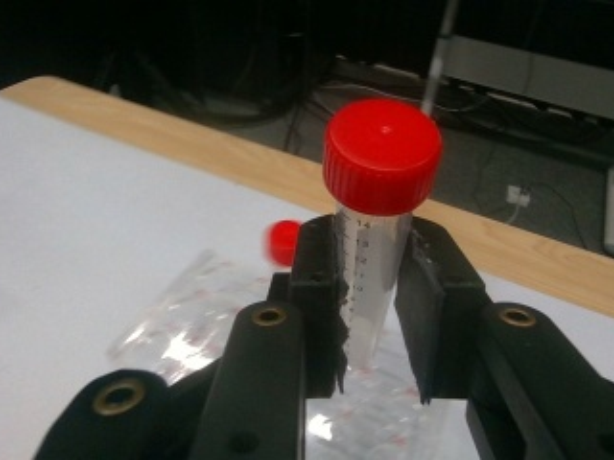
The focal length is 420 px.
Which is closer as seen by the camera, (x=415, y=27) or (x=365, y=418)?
(x=365, y=418)

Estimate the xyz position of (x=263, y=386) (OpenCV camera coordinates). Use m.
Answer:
(-0.006, 0.021, 0.056)

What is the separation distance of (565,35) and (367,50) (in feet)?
2.966

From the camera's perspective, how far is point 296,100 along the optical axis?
5.753 feet

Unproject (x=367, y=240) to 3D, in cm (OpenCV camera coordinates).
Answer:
(1.1, 0.2, 7.6)

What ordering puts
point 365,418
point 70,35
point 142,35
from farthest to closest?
point 142,35, point 70,35, point 365,418

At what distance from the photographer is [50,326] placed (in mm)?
295

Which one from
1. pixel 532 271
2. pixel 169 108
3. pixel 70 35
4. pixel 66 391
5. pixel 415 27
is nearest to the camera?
pixel 66 391

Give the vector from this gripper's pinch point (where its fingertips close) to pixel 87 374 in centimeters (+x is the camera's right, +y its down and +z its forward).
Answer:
(-15.3, 8.5, 15.8)

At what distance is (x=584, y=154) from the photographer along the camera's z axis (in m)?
1.626

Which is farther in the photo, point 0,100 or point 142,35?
point 142,35

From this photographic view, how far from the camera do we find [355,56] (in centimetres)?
214.3

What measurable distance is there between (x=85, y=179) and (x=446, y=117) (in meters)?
1.667

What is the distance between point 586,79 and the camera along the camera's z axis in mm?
1320

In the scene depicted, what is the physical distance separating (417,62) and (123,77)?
4.377 ft

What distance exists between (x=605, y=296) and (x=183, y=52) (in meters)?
1.444

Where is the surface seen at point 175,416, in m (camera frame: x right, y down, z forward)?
(-0.019, 0.027, 0.062)

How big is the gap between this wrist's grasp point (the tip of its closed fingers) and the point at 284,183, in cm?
34.7

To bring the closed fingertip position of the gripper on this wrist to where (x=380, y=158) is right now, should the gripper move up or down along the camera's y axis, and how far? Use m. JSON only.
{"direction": "up", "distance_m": 0.017}

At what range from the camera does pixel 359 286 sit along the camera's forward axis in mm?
88

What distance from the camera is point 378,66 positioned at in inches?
83.58

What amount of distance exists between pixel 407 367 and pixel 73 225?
306mm

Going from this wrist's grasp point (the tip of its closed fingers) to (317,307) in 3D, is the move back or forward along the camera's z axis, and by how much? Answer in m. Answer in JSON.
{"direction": "back", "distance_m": 0.036}

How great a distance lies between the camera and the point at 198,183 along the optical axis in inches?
16.31

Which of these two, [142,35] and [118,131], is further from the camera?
[142,35]

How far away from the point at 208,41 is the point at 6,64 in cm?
57.5

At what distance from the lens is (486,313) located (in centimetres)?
7.0
